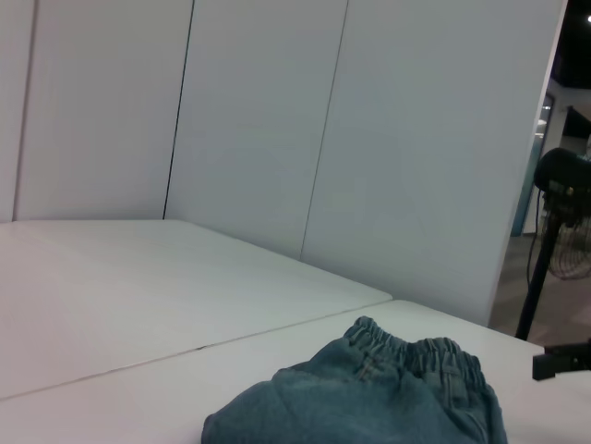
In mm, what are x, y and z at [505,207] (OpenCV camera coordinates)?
(362, -29, 949)

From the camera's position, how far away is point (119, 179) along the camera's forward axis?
1.193 metres

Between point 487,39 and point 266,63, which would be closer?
point 487,39

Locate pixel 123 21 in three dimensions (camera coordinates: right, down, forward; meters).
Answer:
(-0.319, -0.391, 1.091)

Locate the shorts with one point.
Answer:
(369,402)

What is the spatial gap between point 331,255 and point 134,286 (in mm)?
459

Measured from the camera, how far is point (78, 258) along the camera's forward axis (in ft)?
2.853

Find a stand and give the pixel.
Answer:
(559,185)

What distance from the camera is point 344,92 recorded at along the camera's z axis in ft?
3.585

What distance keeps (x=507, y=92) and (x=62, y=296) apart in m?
0.748

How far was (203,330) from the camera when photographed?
0.668 meters

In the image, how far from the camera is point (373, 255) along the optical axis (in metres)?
1.080

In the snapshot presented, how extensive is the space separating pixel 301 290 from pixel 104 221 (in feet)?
1.594

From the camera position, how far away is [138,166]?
122.0cm

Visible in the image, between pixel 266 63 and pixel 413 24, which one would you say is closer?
pixel 413 24

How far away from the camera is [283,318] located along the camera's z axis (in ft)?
2.528

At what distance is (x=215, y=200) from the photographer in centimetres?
127.4

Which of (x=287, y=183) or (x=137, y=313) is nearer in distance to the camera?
(x=137, y=313)

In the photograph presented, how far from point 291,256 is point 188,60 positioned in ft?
1.627
